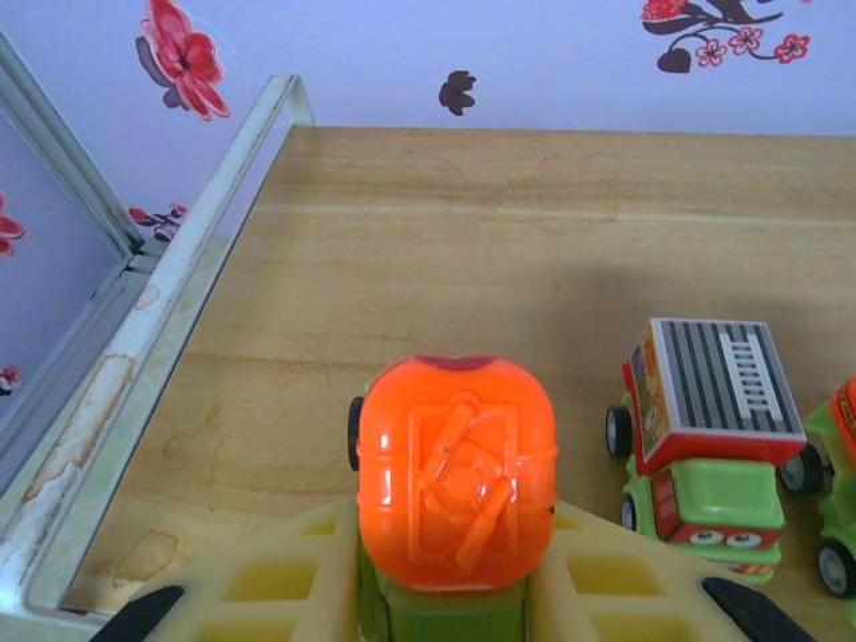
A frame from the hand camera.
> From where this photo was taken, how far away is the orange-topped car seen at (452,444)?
0.063 m
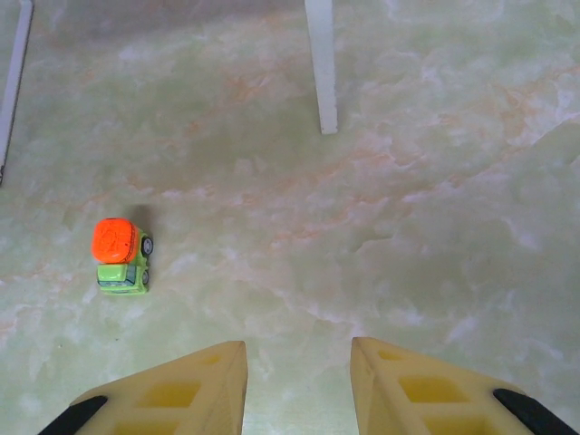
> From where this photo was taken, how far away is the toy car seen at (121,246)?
0.225 m
